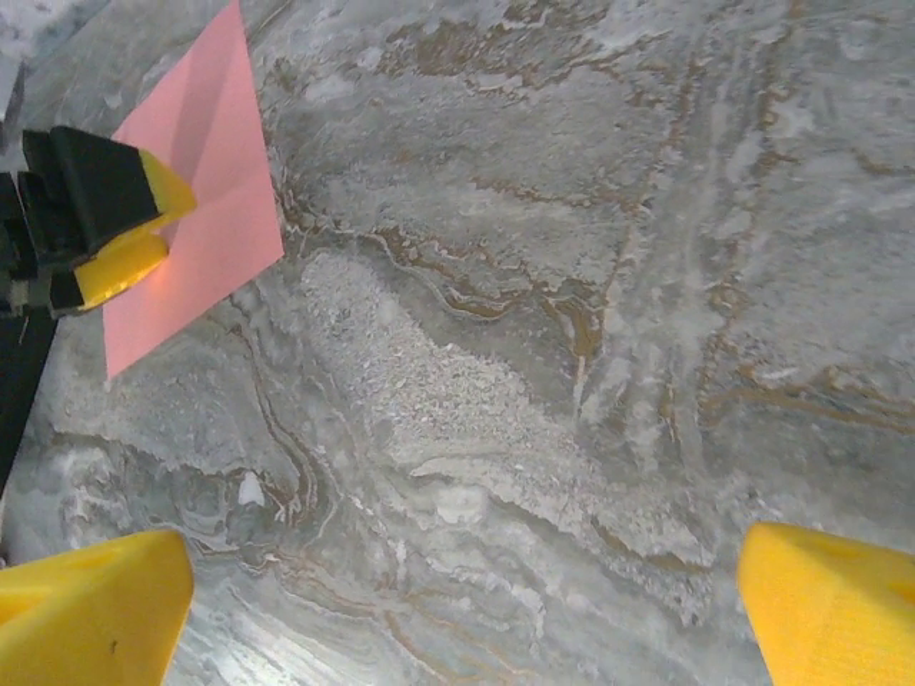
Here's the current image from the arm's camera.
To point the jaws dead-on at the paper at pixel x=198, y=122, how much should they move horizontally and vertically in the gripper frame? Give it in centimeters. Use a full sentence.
To center the paper at pixel x=198, y=122 on the tool axis, the gripper moves 17.5 centimeters to the left and 4.8 centimeters up.
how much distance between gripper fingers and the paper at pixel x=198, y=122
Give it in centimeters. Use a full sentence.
The paper is located 37.7 centimeters from the end effector's fingertips.
